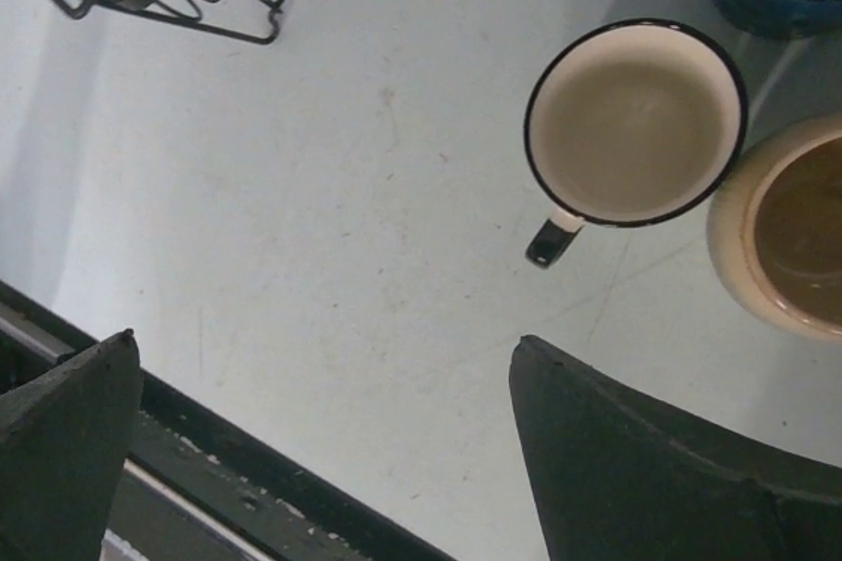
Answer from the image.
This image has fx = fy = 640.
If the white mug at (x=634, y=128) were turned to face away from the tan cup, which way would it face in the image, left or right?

left

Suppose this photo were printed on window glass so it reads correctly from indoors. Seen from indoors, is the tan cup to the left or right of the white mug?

right

